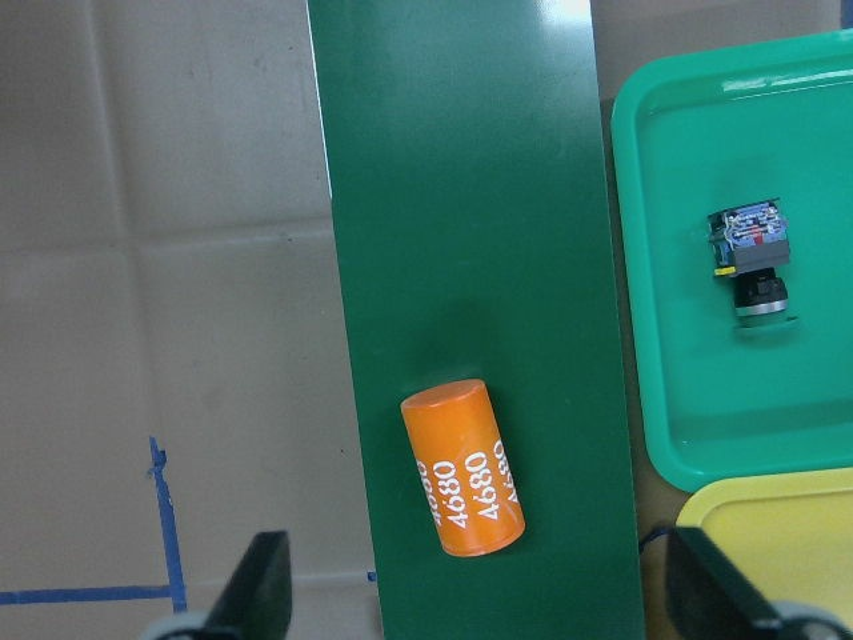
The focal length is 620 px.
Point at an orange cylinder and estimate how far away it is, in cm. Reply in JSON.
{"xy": [460, 456], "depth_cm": 31.0}
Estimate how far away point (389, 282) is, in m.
0.336
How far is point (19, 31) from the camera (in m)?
0.413
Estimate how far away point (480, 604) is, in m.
0.349
